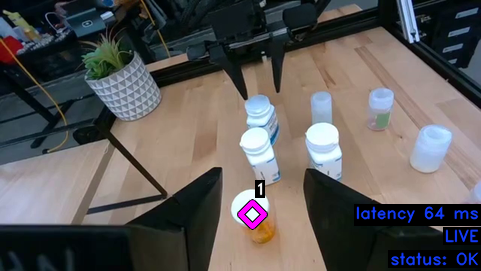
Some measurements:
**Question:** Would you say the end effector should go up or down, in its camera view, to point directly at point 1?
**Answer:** For pointing at point 1, the required shift in the wrist image is down.

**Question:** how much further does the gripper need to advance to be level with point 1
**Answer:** The fingertips would draw level with point 1 after a forward move of 5.4 inches.

